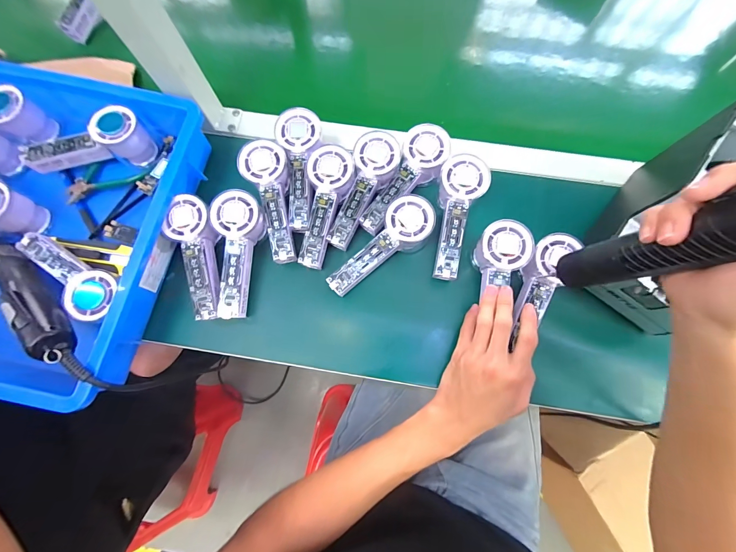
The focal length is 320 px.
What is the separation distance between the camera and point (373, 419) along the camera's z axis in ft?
1.671

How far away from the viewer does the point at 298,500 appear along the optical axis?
34.3 cm

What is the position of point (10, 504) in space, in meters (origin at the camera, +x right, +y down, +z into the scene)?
(-0.458, 0.293, 0.412)

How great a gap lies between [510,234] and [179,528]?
1397 millimetres

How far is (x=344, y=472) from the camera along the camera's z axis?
349 millimetres

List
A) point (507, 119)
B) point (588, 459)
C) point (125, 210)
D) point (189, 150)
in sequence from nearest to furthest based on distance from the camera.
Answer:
1. point (189, 150)
2. point (125, 210)
3. point (588, 459)
4. point (507, 119)

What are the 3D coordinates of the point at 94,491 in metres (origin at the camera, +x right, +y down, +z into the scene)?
(-0.420, 0.332, 0.495)

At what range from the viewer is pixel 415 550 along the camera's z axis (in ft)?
1.218

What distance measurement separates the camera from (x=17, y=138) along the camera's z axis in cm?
44.0

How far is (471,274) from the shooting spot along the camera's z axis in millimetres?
419

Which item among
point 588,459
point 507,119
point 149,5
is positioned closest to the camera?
point 149,5

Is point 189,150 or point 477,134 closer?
point 189,150

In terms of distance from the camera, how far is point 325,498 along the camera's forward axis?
1.100 ft

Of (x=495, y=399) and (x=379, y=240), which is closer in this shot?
(x=495, y=399)

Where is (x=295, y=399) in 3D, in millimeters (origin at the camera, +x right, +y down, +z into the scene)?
(-257, 439, 1146)

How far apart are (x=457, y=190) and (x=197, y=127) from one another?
1.089 ft

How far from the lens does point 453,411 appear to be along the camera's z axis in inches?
13.59

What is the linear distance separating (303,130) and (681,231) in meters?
0.376

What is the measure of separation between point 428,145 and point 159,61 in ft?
1.053

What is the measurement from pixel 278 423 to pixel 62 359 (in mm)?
943

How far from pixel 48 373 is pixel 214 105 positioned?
431 millimetres

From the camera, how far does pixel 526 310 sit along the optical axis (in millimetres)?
352

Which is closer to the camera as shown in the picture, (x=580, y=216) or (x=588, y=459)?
(x=580, y=216)
